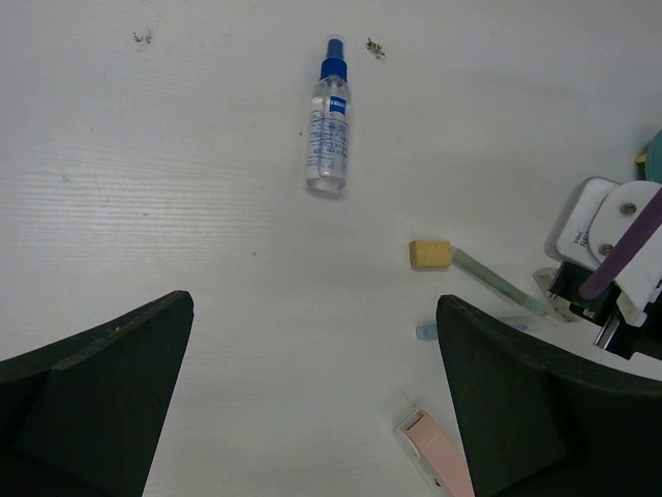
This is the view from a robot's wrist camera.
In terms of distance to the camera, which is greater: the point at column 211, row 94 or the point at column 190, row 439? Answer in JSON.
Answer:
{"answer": "point at column 211, row 94"}
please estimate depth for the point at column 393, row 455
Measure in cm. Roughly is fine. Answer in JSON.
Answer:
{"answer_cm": 31}
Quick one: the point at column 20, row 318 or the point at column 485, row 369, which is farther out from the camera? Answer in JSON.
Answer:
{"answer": "point at column 20, row 318"}
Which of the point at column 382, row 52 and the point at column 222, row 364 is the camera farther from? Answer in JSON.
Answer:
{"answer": "point at column 382, row 52"}
